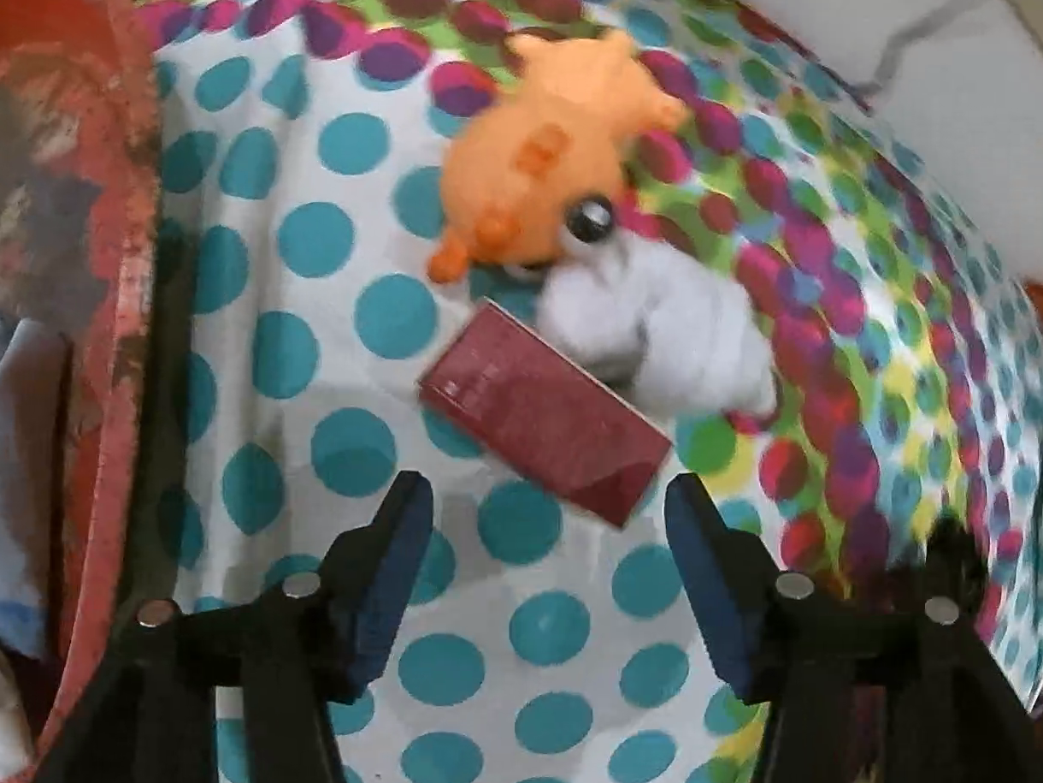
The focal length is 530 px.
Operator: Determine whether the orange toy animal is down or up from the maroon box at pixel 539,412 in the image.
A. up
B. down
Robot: A.
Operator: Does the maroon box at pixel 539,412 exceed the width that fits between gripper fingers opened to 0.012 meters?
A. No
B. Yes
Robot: B.
